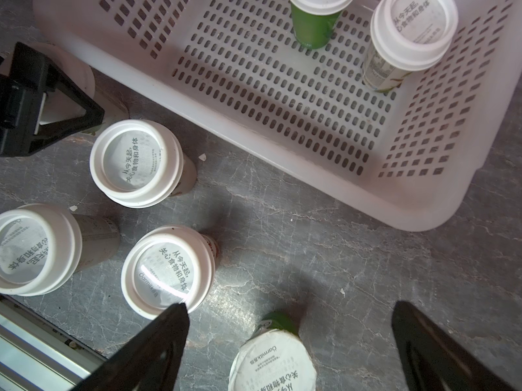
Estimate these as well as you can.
<question>Does moving the yogurt cup at (39, 243) leftward, as the camera sees it, eat into the gap between it and the green cup at (314, 27)?
A) yes
B) no</question>
<answer>B) no</answer>
<question>Suppose a coordinate system puts the yogurt cup at (39, 243) at a lower x than the green cup at (314, 27). Toward which image side, left or right, does x increase?
A) right
B) left</question>
<answer>A) right</answer>
